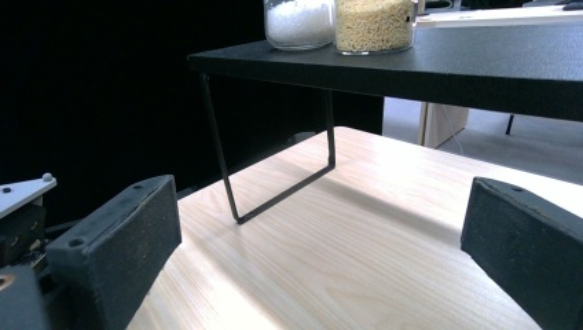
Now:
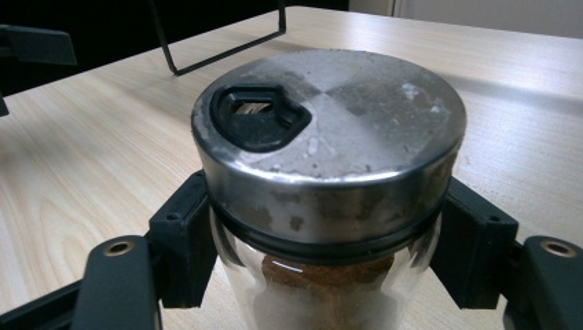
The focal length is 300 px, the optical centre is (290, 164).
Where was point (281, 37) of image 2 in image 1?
[330, 174]
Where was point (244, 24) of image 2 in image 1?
[294, 150]
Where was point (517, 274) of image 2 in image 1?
out of view
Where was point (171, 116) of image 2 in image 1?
[237, 284]
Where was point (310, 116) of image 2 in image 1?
out of view
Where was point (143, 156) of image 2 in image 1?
out of view
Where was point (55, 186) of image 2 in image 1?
out of view
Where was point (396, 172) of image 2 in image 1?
out of view
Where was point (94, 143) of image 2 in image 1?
[172, 316]
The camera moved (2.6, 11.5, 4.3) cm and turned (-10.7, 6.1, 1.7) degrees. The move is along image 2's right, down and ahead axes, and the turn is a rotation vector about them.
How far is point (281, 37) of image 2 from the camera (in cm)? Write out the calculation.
In image 1: (330, 174)
Lens distortion: small
With the camera's turn undone = (330, 174) rotated by (10.7, -6.1, -1.7) degrees = (297, 117)
Shift in y = 117 - 37 = 80 px
Pixels from centre = 117 - 164 = -47 px
Depth = (focal length * move down - pixels from centre * move ahead) / shift = (300 * 11.5 - (-47) * 4.3) / 80 = (3450 - (-202.1)) / 80 = 3652.1 / 80 = 45.7 cm
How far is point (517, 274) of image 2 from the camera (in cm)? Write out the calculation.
In image 1: out of view, so can't triangulate
Estimated depth: about 6.3 cm
